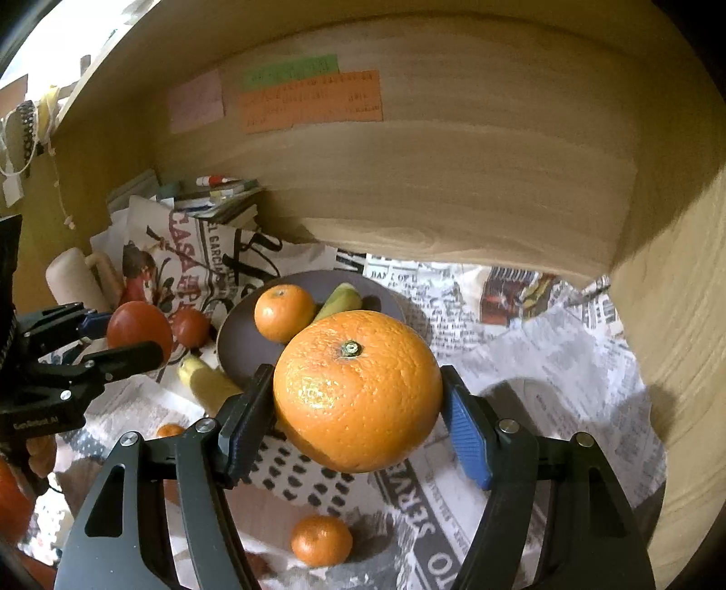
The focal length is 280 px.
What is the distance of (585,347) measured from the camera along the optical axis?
24.1 cm

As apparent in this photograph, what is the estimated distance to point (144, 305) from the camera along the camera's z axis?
14.2 cm

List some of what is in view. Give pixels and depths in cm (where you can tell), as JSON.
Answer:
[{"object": "cream roller", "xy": [77, 282]}, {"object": "wooden side wall", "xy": [681, 318]}, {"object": "banana", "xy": [207, 386], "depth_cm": 19.6}, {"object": "plate", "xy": [232, 350], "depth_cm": 26.1}]

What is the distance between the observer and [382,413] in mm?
79

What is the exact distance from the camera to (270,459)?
186mm

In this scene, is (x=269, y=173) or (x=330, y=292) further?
(x=269, y=173)

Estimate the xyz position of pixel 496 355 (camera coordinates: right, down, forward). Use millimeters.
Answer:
(143, 54, 254)

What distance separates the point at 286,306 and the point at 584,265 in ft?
1.169

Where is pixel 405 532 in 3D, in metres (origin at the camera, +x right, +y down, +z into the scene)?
(0.034, 0.151, 0.136)

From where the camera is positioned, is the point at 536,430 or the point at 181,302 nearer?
the point at 536,430

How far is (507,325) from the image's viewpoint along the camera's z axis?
0.286 meters

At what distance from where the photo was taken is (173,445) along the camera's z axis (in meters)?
0.064

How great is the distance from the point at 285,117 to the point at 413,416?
0.360 metres

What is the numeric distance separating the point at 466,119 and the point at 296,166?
221mm

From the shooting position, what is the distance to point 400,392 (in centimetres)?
8.2

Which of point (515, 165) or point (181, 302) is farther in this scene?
point (181, 302)

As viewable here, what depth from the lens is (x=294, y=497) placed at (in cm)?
16.0

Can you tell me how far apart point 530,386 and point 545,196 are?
205mm
